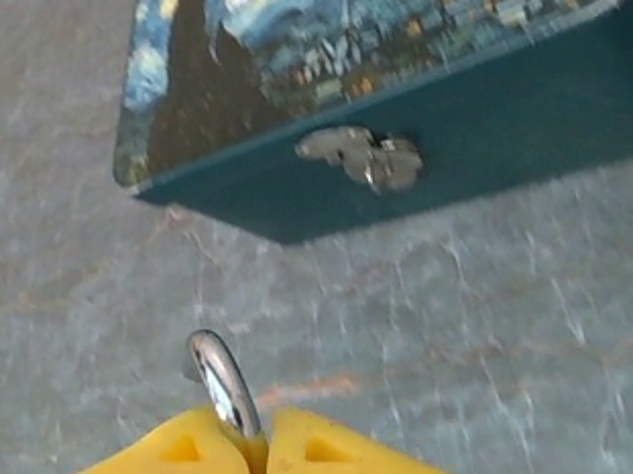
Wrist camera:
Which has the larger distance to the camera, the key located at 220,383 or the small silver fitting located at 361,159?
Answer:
the small silver fitting
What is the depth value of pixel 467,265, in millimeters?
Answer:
approx. 247 millimeters
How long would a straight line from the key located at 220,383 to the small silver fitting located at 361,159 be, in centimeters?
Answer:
approx. 13.6 centimeters
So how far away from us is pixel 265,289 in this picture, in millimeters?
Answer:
approx. 303 millimeters
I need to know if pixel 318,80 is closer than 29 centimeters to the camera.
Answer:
yes
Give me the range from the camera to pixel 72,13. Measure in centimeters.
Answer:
approx. 49.4 centimeters
